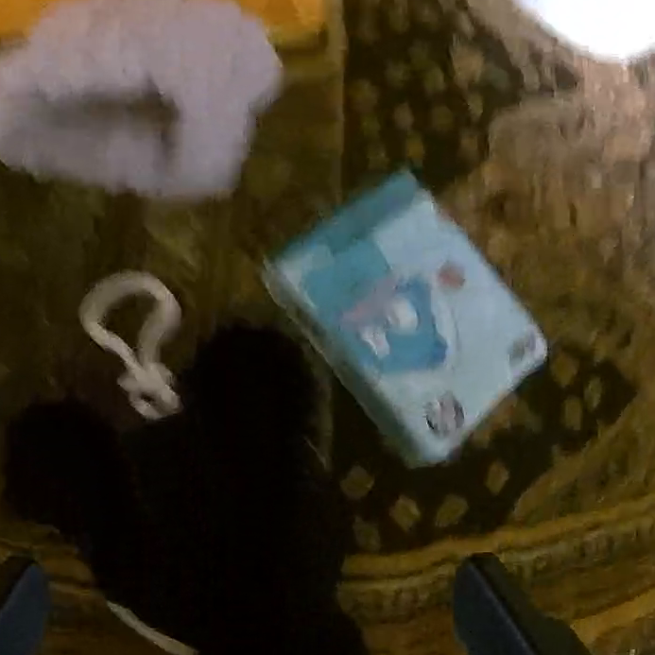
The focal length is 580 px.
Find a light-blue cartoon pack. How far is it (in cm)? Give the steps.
Pixel: (390, 289)
Opposite edges: (332, 217), (488, 413)
Size in pixels = sqrt((488 - 332)^2 + (413 - 217)^2) = 251 px
Physical size ≈ 6.8 cm
Depth = focal length * physical size / size in pixels = 580 * 6.8 / 251 = 15.7 cm
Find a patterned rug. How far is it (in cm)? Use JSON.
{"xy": [600, 481], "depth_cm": 17.7}
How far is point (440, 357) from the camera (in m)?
0.150
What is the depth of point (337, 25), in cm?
19.8
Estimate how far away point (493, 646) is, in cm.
8.9
